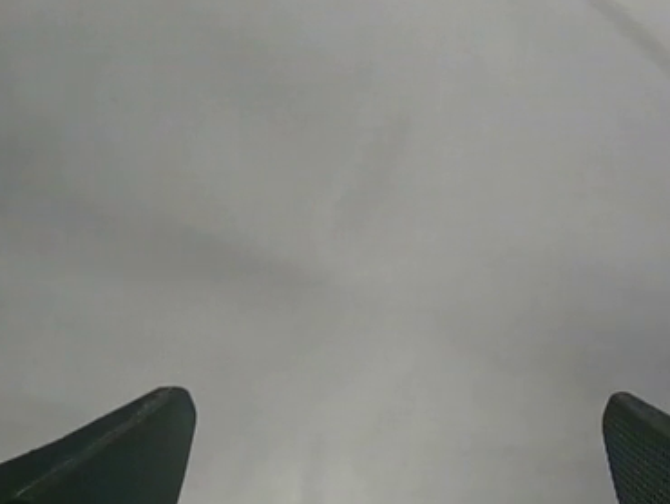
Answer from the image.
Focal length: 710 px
Does point (143, 144) or point (502, 350) sit farther from the camera? Depth comparison of point (143, 144) and point (502, 350): the farther is point (502, 350).
Not the pixel distance, the real one: how far is point (663, 465) from point (507, 474) in inches? Point (507, 474) lies at a distance from point (663, 465) of about 7.8 inches.
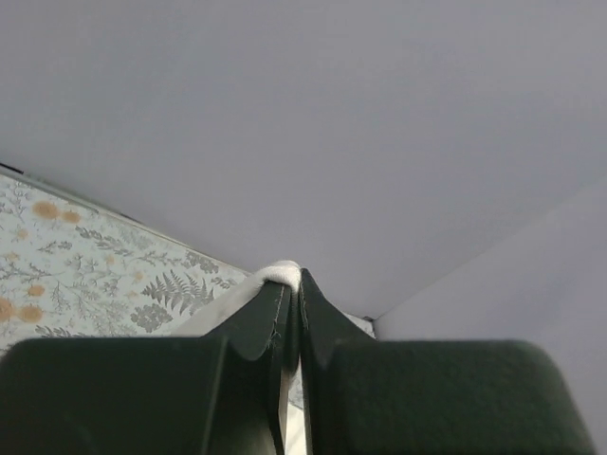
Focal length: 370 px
Does point (31, 296) or point (479, 285) sit farther from the camera? Depth comparison of point (31, 296) and point (479, 285): the farther is point (479, 285).
Not the pixel distance, the real one: how far is point (479, 285) from point (31, 296) in inches? Point (31, 296) lies at a distance from point (479, 285) of about 36.7 inches.
